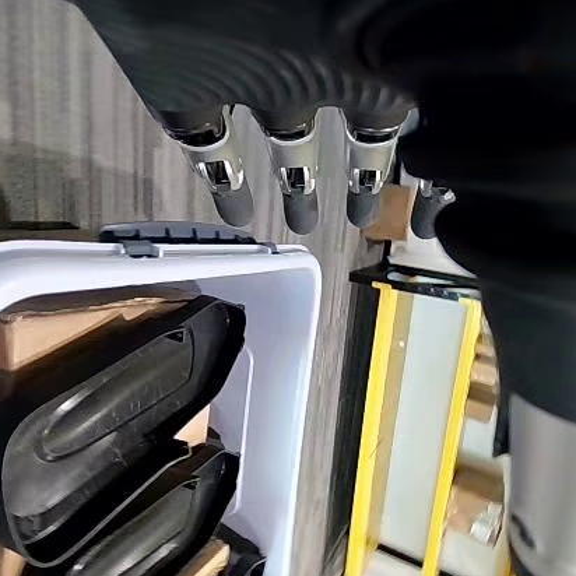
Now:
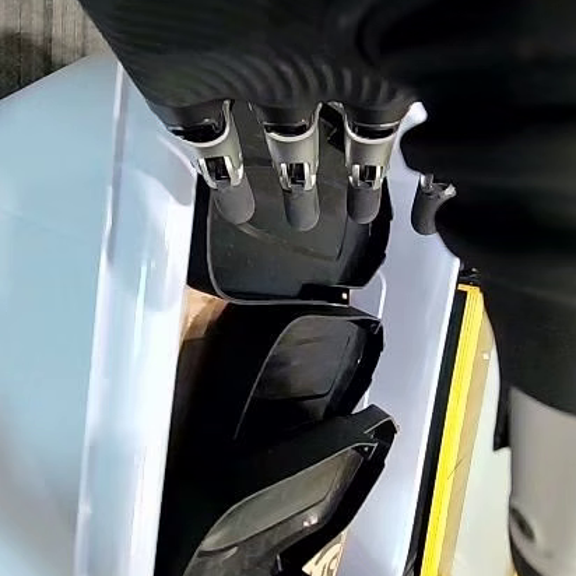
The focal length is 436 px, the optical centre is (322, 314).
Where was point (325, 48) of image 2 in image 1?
on the gripper
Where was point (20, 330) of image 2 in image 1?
out of view
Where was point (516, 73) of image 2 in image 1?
on the gripper
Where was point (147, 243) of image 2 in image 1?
out of view
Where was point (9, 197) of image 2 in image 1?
out of view
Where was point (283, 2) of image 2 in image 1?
on the gripper
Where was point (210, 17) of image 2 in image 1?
on the gripper
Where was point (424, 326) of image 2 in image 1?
[291, 392]
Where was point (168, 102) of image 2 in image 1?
on the gripper
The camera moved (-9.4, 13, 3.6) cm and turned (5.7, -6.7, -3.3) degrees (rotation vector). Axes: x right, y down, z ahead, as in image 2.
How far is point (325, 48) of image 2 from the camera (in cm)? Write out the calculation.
Match in image 1: it moves with the camera, so can't triangulate
Depth ≈ 7.0 cm
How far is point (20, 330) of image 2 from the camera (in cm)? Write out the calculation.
Match in image 1: out of view, so can't triangulate
Depth ≈ 27.0 cm
